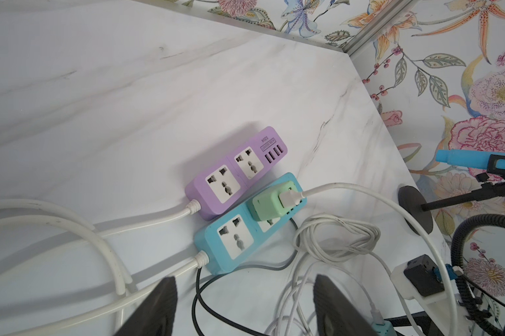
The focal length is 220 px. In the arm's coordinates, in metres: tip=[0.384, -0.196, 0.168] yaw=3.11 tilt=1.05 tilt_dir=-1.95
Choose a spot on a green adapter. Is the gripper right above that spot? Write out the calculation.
Green adapter: pixel (271, 201)
Going straight down, the gripper lands at: (164, 289)
Gap right in the image ≈ 0.078 m
Gap up in the image ≈ 0.074 m
Image right, in the arm's axes = (cos(yaw), sin(yaw)) = (cos(3.11), sin(3.11)) = (-1.000, 0.032)
Image up, in the arm's axes = (-sin(yaw), cos(yaw)) = (-0.032, -1.000)
Move = gap right × image right + gap up × image up = 0.078 × (-1.000, 0.032) + 0.074 × (-0.032, -1.000) = (-0.080, -0.072) m
New position = tip + move = (0.384, -0.196) + (-0.080, -0.072) = (0.304, -0.268) m
Distance to move = √((-0.080)² + (-0.072)²) = 0.108 m
Lined up (within 0.02 m)? 0.108 ≥ 0.02, so no
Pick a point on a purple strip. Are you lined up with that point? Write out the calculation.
Purple strip: pixel (231, 180)
Going straight down, the gripper lands at: (164, 289)
Gap right in the image ≈ 0.052 m
Gap up in the image ≈ 0.106 m
Image right, in the arm's axes = (cos(yaw), sin(yaw)) = (cos(3.11), sin(3.11)) = (-1.000, 0.032)
Image up, in the arm's axes = (-sin(yaw), cos(yaw)) = (-0.032, -1.000)
Move = gap right × image right + gap up × image up = 0.052 × (-1.000, 0.032) + 0.106 × (-0.032, -1.000) = (-0.055, -0.104) m
New position = tip + move = (0.384, -0.196) + (-0.055, -0.104) = (0.329, -0.300) m
Distance to move = √((-0.055)² + (-0.104)²) = 0.118 m
Lined up (within 0.02 m)? 0.118 ≥ 0.02, so no
